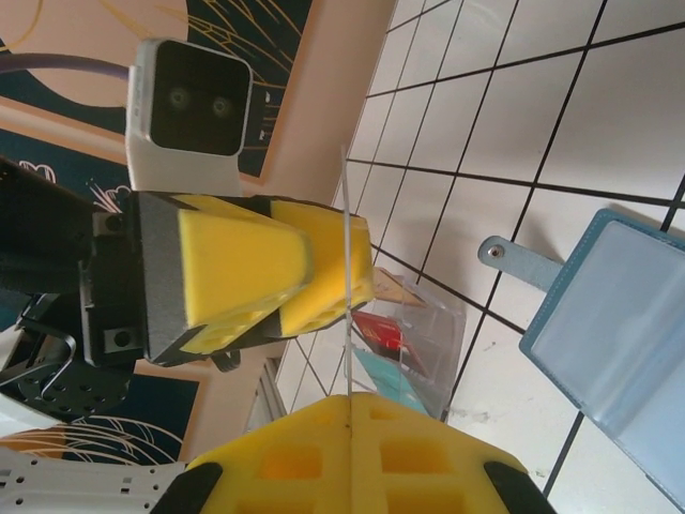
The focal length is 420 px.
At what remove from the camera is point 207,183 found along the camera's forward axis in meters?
0.184

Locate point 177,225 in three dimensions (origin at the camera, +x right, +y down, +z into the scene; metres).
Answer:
(-0.047, -0.010, 0.120)

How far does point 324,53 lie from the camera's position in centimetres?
69.3

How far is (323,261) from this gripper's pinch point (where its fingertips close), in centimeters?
6.6

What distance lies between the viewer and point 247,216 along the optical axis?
127 mm

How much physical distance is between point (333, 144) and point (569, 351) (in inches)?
22.23

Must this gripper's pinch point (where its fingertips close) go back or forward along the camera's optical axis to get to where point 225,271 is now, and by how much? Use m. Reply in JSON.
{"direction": "forward", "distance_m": 0.025}

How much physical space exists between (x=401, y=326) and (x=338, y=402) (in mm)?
240

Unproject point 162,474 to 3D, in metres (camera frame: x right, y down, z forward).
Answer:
(-0.196, 0.232, 0.456)

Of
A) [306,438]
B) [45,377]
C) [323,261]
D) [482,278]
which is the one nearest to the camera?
[306,438]

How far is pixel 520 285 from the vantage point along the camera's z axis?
11.75 inches

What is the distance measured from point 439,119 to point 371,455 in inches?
17.16

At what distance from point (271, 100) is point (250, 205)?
0.570 m

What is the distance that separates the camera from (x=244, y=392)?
0.811 metres

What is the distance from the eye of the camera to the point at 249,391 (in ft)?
2.671

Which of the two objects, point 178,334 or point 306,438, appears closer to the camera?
point 306,438

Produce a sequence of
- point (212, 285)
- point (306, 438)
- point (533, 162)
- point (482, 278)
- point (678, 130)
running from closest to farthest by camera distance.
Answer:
point (306, 438) < point (212, 285) < point (678, 130) < point (533, 162) < point (482, 278)

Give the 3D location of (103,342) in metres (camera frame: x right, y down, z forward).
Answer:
(-0.091, 0.031, 0.160)

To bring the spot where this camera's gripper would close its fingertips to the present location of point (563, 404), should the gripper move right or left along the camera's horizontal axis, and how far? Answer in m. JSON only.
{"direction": "right", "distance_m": 0.129}

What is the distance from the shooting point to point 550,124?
0.307 metres

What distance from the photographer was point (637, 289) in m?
0.218

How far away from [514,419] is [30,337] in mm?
315

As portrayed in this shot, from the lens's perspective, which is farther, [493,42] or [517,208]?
[493,42]

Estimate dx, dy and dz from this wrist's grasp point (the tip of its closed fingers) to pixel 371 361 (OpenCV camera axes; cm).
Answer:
(2.4, 5.2, 27.5)

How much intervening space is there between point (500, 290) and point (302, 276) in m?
0.237

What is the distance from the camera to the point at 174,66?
16.6 centimetres

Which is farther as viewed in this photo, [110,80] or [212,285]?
[110,80]
